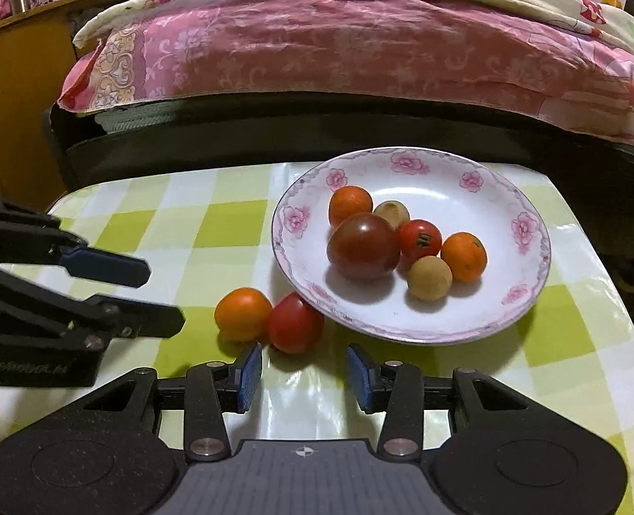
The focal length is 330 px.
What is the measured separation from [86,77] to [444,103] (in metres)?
0.41

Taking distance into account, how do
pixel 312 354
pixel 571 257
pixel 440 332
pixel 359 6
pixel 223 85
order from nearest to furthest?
pixel 440 332 < pixel 312 354 < pixel 571 257 < pixel 359 6 < pixel 223 85

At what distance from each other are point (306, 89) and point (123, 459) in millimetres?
309

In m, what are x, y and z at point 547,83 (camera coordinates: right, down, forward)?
(0.222, -0.169, 0.226)

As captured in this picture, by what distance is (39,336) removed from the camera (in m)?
0.08

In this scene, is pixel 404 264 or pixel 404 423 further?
pixel 404 264

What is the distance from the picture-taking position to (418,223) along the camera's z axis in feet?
0.64

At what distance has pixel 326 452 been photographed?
53mm

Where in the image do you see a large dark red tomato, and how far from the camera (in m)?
(363, 245), 0.177 m

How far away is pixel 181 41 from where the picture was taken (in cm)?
26.4

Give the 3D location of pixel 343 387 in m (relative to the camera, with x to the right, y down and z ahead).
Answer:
(0.014, 0.068, 0.162)

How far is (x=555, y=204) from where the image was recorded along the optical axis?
0.24 metres

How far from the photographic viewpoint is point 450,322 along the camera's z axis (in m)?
0.17

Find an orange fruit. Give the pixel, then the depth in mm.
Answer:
[243, 314], 174 mm

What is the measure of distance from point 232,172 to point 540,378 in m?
0.31

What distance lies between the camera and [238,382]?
97mm

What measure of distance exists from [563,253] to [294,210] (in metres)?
0.21

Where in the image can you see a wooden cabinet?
(2,103)

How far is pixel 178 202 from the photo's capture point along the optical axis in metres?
0.29

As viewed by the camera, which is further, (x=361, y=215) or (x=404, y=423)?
(x=361, y=215)
